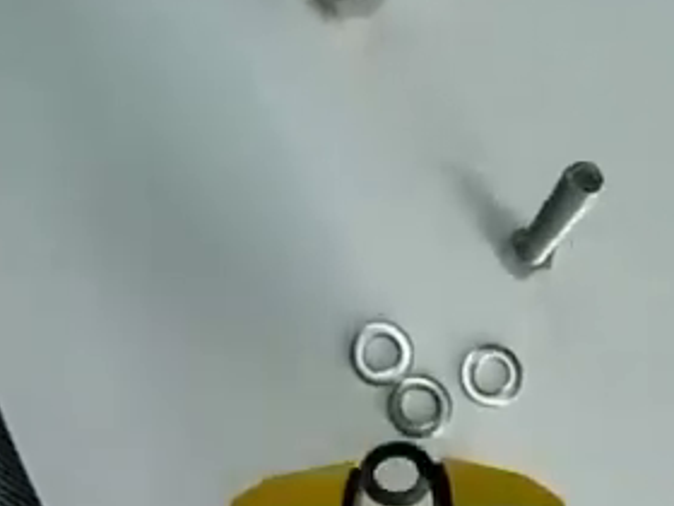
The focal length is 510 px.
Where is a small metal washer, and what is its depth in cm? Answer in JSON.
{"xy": [492, 352], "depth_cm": 15.0}
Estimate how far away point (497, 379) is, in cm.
14.8
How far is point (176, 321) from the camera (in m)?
0.159
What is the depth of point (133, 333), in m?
0.158
